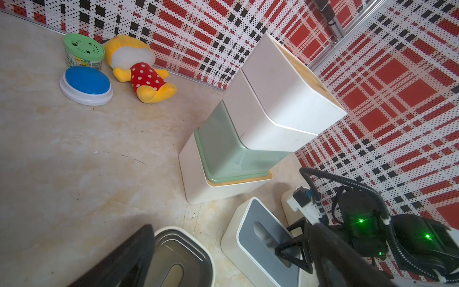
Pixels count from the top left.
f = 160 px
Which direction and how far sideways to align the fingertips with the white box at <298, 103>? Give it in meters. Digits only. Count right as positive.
0.085
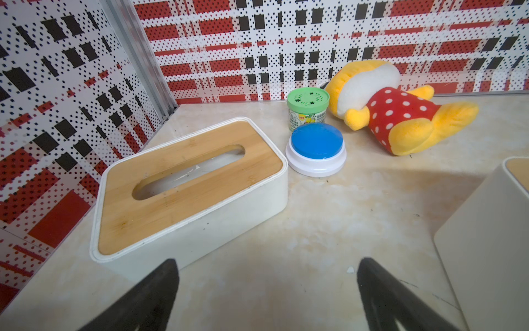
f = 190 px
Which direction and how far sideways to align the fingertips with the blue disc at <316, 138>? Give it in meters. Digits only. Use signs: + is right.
0.071
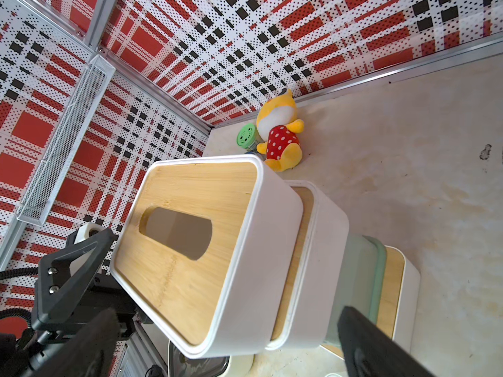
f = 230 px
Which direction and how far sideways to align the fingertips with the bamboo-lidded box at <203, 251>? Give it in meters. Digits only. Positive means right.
-0.015
